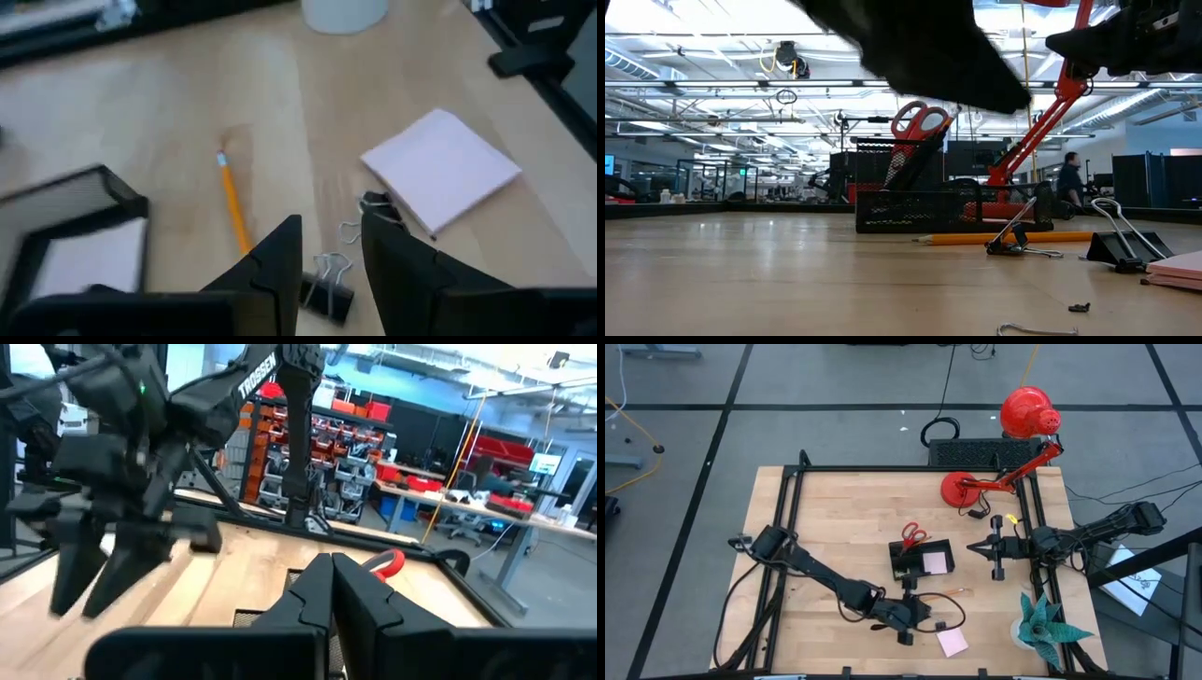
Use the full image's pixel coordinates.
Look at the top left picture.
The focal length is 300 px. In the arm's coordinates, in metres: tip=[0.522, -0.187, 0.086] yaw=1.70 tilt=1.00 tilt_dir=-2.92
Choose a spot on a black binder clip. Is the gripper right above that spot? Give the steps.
Black binder clip: at (325, 285)
Going straight down, the gripper lands at: (340, 285)
Gap right in the picture ≈ -0.008 m
Gap up in the picture ≈ 0.000 m
Picture right, in the arm's axes = (cos(yaw), sin(yaw)) = (cos(1.70), sin(1.70)) = (-0.129, 0.992)
Picture up, in the arm's axes = (-sin(yaw), cos(yaw)) = (-0.992, -0.129)
Move = gap right × picture right + gap up × picture up = -0.008 × (-0.129, 0.992) + 0.000 × (-0.992, -0.129) = (0.001, -0.008) m
Goal = tip + move = (0.522, -0.187) + (0.001, -0.008) = (0.523, -0.195) m
Length of the move = √(0.001² + (-0.008)²) = 0.008 m
Lined up (within 0.02 m)? 0.008 < 0.02, so yes
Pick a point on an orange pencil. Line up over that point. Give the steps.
Orange pencil: at (233, 202)
Going straight down, the gripper lands at: (340, 285)
Gap right in the picture ≈ -0.073 m
Gap up in the picture ≈ 0.063 m
Picture right, in the arm's axes = (cos(yaw), sin(yaw)) = (cos(1.70), sin(1.70)) = (-0.129, 0.992)
Picture up, in the arm's axes = (-sin(yaw), cos(yaw)) = (-0.992, -0.129)
Move = gap right × picture right + gap up × picture up = -0.073 × (-0.129, 0.992) + 0.063 × (-0.992, -0.129) = (-0.053, -0.081) m
Goal = tip + move = (0.522, -0.187) + (-0.053, -0.081) = (0.469, -0.268) m
Length of the move = √((-0.053)² + (-0.081)²) = 0.097 m
Lined up to begin with (within 0.02 m)? 0.097 ≥ 0.02, so no
